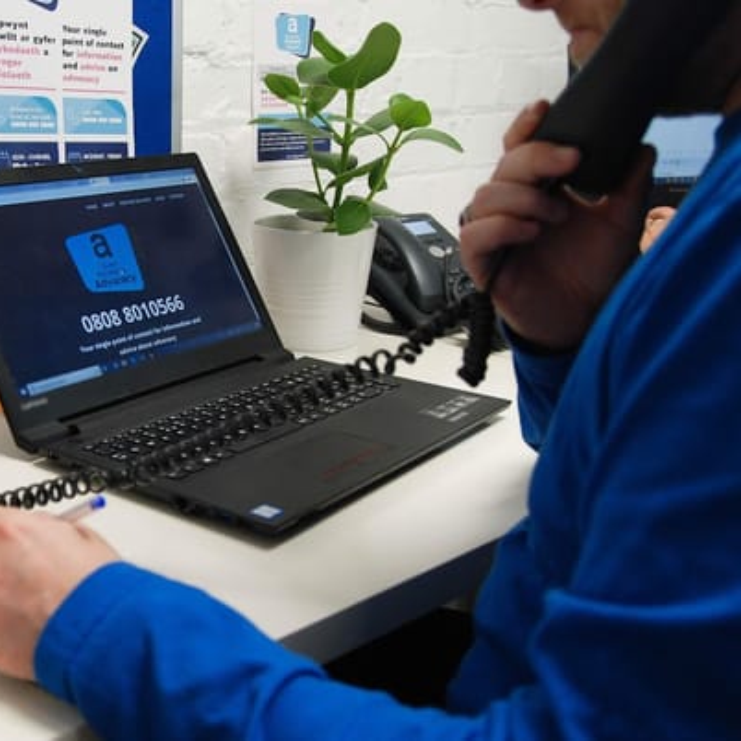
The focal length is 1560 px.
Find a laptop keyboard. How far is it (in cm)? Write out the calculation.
Location: (236, 423)
Endpoints: (89, 452), (388, 378)
Span in pixels = √((388 - 89)² + (452 - 378)²) = 308 px
Physical span ≈ 28.0 cm
Depth = focal length × physical span / span in pixels = 1560 × 28.0 / 308 = 141.8 cm
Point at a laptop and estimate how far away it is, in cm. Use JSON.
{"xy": [166, 347], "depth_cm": 156.3}
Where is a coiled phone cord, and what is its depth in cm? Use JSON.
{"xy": [148, 463], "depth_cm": 133.0}
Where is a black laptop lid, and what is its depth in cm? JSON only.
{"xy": [96, 284], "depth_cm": 152.4}
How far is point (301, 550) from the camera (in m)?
1.24
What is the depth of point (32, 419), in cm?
142.3
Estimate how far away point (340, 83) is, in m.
1.73
